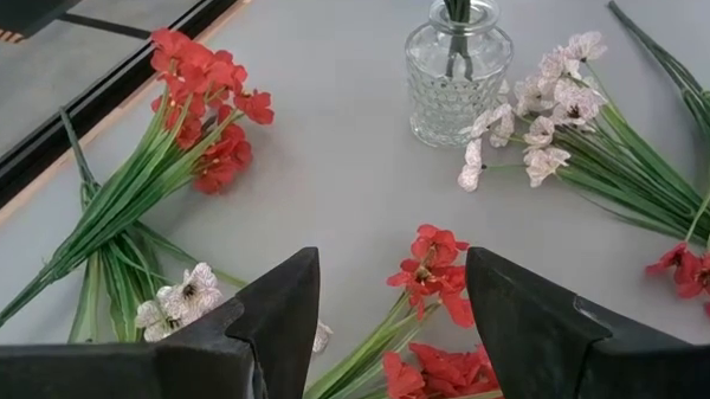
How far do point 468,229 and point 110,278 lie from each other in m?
0.24

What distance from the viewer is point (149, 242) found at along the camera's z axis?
28.0 centimetres

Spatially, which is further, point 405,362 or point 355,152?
point 355,152

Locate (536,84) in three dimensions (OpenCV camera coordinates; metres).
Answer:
(0.155, -0.098, 0.324)

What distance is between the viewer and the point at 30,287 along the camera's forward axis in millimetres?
239

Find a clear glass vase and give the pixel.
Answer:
(458,66)

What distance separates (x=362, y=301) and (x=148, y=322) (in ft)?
0.41

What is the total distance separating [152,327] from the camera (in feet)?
0.69

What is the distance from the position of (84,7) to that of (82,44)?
0.47m

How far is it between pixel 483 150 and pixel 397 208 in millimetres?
92

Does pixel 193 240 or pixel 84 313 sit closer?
pixel 84 313

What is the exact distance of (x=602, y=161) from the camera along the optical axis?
277 mm

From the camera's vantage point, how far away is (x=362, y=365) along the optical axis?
20.9 cm

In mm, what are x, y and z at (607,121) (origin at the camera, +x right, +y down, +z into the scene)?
(189, -58, 283)

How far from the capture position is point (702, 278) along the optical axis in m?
0.22

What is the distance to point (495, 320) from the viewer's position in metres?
0.09

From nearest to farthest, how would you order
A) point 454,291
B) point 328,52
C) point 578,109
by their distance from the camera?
1. point 454,291
2. point 578,109
3. point 328,52

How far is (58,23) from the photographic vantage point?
2.31 meters
